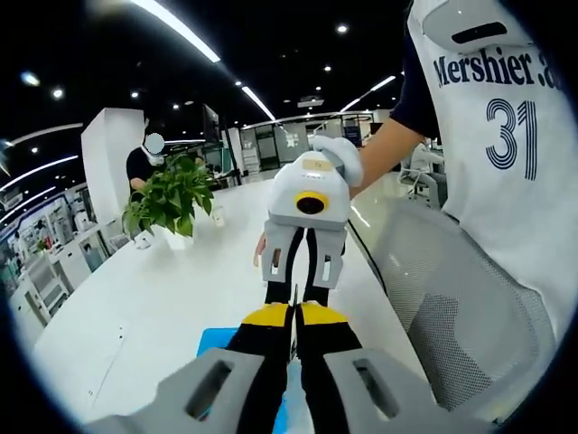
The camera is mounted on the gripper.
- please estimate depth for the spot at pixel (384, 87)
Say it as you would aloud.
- Three thousand eight hundred seventy-seven millimetres.
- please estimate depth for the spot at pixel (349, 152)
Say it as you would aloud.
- One hundred sixty-one millimetres.
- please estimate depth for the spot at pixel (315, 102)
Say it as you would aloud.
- Four thousand nine hundred fifty-four millimetres.
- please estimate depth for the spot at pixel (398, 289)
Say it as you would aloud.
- Three hundred twenty-four millimetres.
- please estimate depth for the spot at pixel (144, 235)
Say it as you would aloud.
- Nine hundred four millimetres.
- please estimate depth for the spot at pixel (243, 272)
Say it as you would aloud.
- Four hundred seventy-one millimetres.
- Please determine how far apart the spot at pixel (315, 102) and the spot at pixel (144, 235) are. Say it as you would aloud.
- Five thousand six hundred fifty millimetres.
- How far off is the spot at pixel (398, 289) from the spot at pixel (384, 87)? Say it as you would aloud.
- Five thousand six hundred seventy-nine millimetres.
